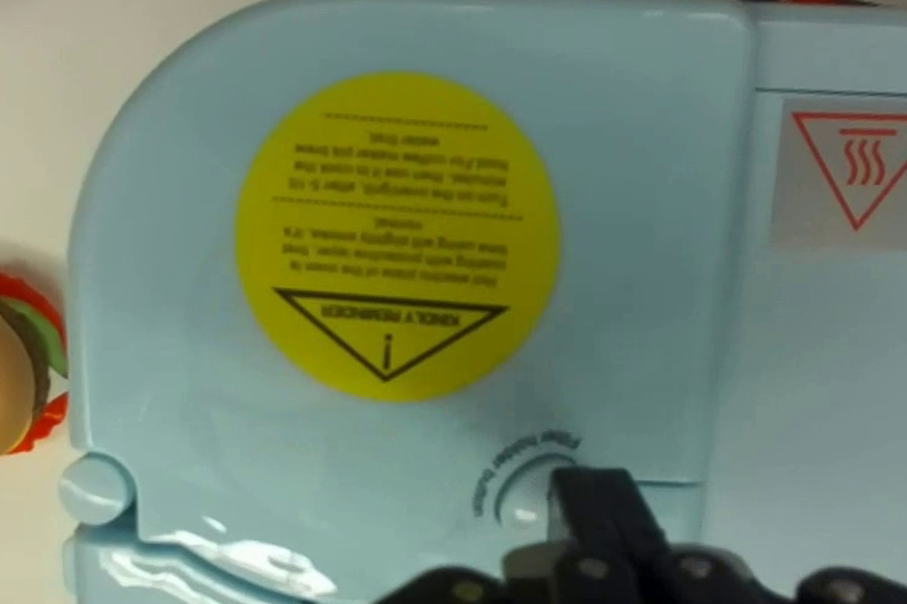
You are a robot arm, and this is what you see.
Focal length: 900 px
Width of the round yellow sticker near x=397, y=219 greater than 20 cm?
nope
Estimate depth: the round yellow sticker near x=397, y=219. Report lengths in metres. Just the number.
0.180
